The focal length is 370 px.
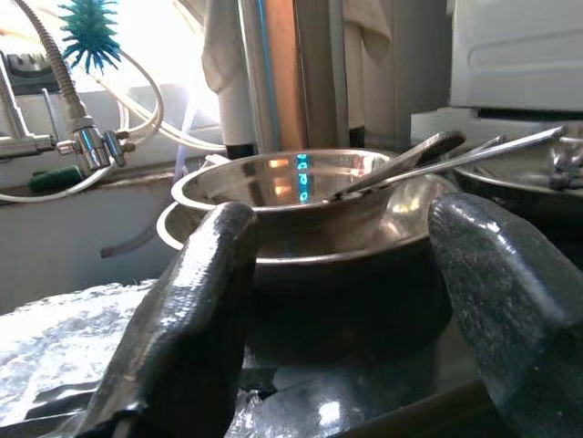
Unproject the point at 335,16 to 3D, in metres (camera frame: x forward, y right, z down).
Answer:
(0.376, 0.049, -0.201)

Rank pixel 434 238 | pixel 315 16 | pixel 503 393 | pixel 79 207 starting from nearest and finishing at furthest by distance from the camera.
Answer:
pixel 503 393 < pixel 434 238 < pixel 315 16 < pixel 79 207

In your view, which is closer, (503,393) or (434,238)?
(503,393)

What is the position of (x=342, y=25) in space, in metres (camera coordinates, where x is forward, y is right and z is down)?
(0.380, 0.057, -0.195)

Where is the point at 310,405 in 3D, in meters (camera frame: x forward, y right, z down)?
(0.116, 0.007, 0.062)

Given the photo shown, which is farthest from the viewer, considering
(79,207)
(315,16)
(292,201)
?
(79,207)

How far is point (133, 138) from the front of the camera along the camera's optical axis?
1.362ft

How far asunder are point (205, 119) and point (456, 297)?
551 mm

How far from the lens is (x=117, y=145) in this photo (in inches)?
15.47

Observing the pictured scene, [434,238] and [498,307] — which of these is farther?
[434,238]

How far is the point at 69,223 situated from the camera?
525mm

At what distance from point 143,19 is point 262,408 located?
0.575m

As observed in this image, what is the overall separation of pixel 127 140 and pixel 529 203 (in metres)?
0.388

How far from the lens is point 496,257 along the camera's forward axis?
0.067m

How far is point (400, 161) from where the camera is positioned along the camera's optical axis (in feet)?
0.541

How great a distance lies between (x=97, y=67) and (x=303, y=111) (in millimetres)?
232

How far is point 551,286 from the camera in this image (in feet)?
0.190

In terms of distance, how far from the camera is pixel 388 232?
0.697 feet

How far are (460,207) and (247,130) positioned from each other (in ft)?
1.407

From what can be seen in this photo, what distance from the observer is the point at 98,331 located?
0.460 ft

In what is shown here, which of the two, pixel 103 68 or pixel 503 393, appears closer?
pixel 503 393

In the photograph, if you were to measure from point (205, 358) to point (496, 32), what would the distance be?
563 mm

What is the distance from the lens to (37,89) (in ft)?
1.711
